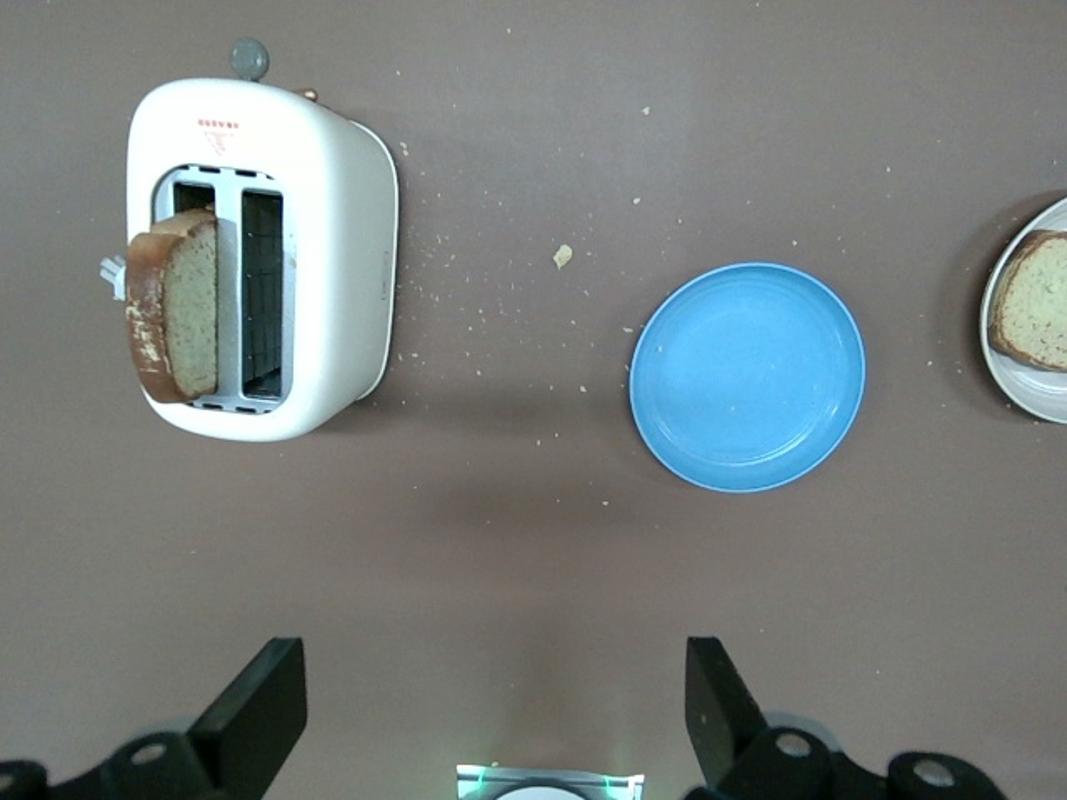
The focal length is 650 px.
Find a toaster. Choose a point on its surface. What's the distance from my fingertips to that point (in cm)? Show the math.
Where the fingertips would meet: pixel (498, 651), depth ~ 16.4 cm
Toaster: pixel (297, 182), depth ~ 38.2 cm
Forward = object depth - fingertip depth = 38.2 - 16.4 = 21.8 cm
Right of the fingertips ~ -13.3 cm
Down from the fingertips ~ -19.6 cm
Total distance = sqrt(forward**2 + right**2 + down**2) = sqrt(21.8**2 + (-13.3)**2 + (-19.6)**2) = 32.2 cm
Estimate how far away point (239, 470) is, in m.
0.599
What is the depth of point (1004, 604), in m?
0.616
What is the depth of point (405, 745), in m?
0.671
